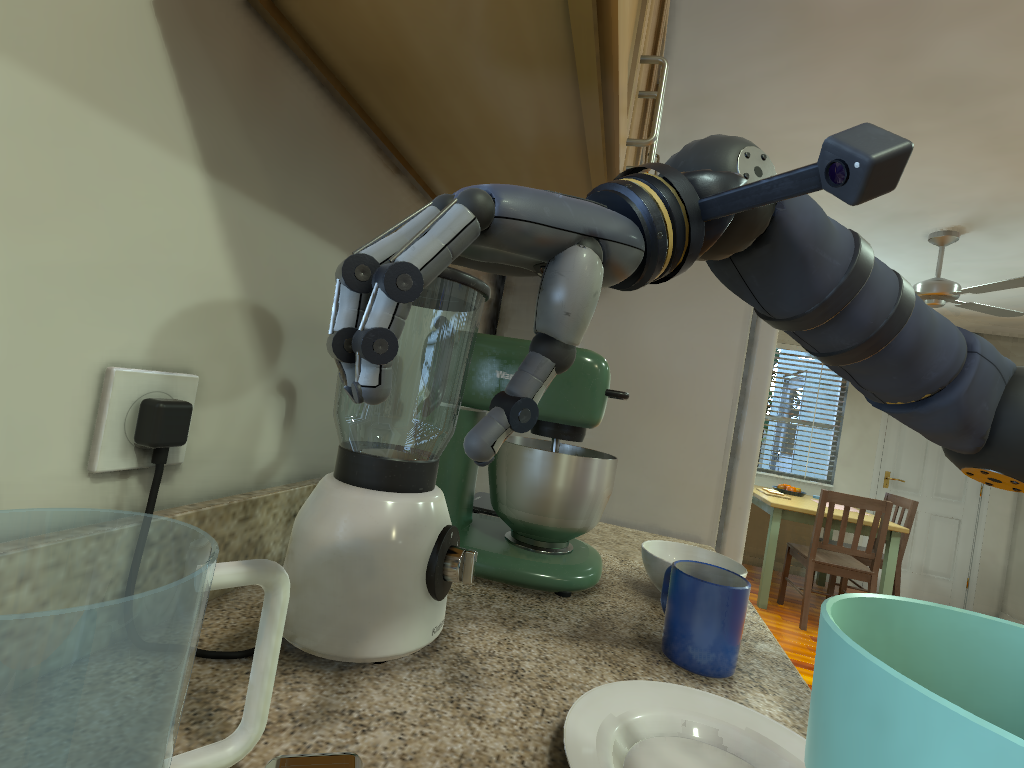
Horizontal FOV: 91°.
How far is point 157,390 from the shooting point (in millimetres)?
434

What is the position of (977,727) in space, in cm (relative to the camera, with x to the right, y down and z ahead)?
(11.0, 8.1, 12.0)

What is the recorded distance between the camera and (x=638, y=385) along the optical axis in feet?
4.089

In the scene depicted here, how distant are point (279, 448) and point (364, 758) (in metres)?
0.374

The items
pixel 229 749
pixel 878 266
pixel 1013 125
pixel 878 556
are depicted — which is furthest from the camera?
pixel 878 556

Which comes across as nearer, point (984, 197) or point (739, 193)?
point (739, 193)

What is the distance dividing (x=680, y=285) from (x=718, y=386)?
26.1 cm

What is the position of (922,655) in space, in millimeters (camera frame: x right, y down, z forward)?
(174, 115, 216)

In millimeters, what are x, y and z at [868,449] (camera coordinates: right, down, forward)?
(3220, 592, 4586)

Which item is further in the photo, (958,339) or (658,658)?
(658,658)

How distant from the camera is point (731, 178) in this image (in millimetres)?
270

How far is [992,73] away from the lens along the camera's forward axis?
62.21 inches

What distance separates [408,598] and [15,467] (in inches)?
11.96

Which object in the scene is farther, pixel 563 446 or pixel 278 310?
pixel 563 446

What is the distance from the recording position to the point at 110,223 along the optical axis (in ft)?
1.258

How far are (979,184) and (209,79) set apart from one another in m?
2.937

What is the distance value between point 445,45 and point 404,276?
429 mm

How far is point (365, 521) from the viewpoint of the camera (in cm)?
45.4

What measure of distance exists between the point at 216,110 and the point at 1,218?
0.674ft

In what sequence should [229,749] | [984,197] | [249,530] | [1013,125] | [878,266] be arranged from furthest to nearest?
1. [984,197]
2. [1013,125]
3. [249,530]
4. [878,266]
5. [229,749]

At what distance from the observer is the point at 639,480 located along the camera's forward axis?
48.51 inches

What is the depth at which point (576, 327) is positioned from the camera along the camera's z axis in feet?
0.752

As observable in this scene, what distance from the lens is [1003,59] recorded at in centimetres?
152.1
